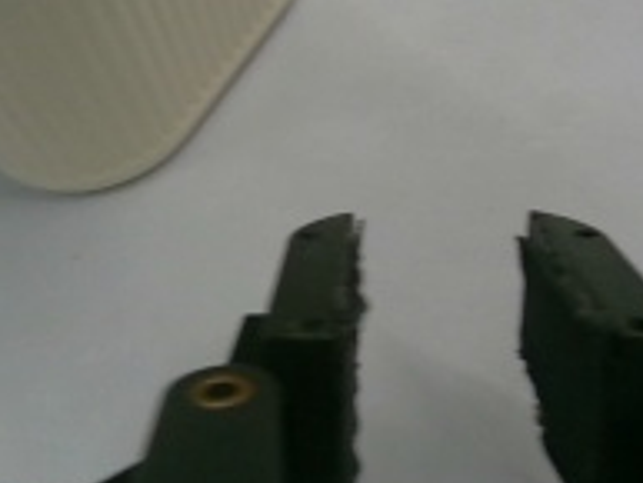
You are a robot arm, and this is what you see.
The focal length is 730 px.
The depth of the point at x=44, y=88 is 0.14m.
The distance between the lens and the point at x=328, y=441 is 0.08m.
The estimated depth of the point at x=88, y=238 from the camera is 0.16m.
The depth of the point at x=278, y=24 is 0.19m.
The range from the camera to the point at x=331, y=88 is 0.17m.
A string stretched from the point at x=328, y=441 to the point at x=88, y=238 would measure 0.10m.
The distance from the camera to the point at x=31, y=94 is 0.14m.
